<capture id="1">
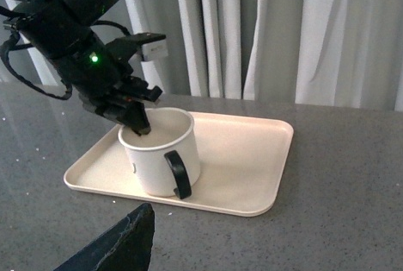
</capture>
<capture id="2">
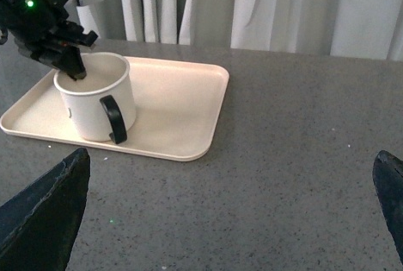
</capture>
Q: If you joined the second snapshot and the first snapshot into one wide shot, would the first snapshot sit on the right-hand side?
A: No.
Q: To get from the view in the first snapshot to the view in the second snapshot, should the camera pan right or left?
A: Right.
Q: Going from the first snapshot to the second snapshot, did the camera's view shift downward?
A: Yes.
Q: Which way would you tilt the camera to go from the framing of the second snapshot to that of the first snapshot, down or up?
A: Up.
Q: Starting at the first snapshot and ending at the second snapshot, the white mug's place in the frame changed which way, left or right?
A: Left.
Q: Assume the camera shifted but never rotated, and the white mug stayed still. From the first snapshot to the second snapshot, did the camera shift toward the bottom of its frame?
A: Yes.
